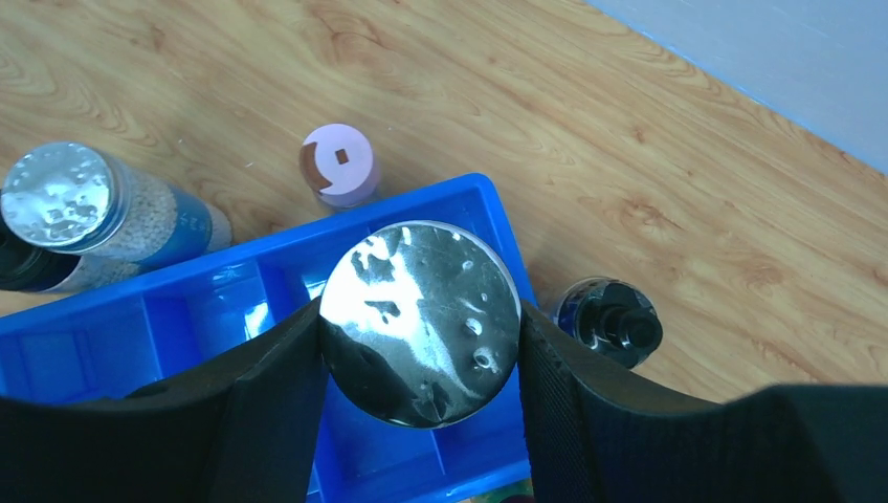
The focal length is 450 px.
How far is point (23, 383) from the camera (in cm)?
29.5
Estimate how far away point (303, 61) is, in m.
0.403
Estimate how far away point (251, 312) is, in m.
0.368
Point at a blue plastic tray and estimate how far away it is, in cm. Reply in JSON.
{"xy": [109, 340], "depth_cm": 35.7}
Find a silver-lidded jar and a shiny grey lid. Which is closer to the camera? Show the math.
Silver-lidded jar: at (87, 206), depth ~ 23.1 cm
Shiny grey lid: at (420, 304), depth ~ 11.9 cm
Compare the depths: 11.9 < 23.1
Closer to the camera: shiny grey lid
